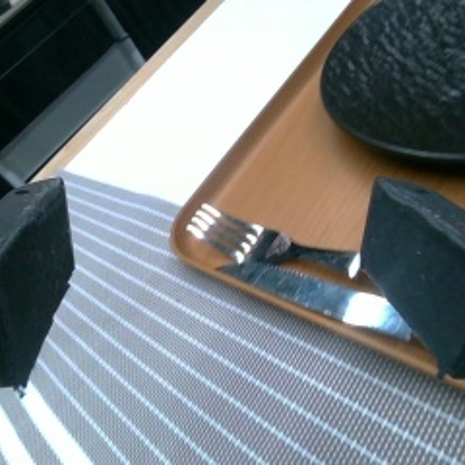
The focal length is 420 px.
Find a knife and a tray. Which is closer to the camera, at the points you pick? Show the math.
Knife: at (359, 309), depth ~ 17.7 cm
Tray: at (293, 175), depth ~ 25.6 cm
Comparison: 17.7 < 25.6
Closer to the camera: knife
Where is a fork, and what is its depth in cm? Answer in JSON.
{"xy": [239, 237], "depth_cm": 24.1}
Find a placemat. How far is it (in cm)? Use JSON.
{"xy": [185, 374], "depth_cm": 20.9}
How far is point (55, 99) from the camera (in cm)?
177.1
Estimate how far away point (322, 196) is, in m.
0.233
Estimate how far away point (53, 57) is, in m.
1.724
